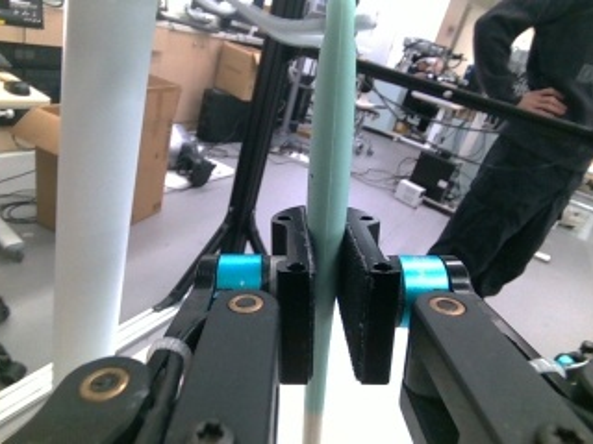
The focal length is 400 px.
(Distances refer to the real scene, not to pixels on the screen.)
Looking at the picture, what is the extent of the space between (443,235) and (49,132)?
4.893ft

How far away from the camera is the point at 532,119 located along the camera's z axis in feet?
3.356

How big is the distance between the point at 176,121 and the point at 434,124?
341.0 centimetres

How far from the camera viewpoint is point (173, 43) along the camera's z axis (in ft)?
9.480

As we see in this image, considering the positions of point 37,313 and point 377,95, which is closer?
point 37,313

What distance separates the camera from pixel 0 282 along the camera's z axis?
1388 mm

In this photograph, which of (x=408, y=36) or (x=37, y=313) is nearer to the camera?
(x=37, y=313)

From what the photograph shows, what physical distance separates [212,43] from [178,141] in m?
1.204

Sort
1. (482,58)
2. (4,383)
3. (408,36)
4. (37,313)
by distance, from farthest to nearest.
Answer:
1. (408,36)
2. (37,313)
3. (482,58)
4. (4,383)

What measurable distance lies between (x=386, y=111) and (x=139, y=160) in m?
4.131

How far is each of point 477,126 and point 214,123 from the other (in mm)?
2086

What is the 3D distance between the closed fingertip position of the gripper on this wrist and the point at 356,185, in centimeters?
323.9

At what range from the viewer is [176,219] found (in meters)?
2.097

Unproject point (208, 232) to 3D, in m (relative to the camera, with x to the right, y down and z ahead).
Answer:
(-0.457, 0.053, 2.074)

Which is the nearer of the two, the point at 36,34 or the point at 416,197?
the point at 36,34

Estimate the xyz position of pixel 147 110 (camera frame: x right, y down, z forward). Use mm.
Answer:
(-636, -478, 1687)

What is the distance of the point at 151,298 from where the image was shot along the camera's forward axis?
153.1cm

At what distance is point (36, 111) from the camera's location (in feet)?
4.807

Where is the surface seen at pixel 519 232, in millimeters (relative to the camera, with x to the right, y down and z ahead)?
(768, 35, 1407)

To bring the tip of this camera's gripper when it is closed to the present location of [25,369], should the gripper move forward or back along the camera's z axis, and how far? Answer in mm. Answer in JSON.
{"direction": "forward", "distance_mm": 1004}

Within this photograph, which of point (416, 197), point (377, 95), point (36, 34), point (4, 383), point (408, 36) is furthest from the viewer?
point (408, 36)

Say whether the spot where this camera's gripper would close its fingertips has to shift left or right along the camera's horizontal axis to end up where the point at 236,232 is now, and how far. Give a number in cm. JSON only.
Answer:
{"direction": "left", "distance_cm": 24.2}

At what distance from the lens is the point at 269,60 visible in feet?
4.309

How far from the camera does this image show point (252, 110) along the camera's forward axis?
1.398 m

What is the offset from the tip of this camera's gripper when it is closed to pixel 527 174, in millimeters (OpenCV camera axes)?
(706, -153, 1147)

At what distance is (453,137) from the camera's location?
3.358m

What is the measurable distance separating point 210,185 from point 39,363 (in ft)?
5.161
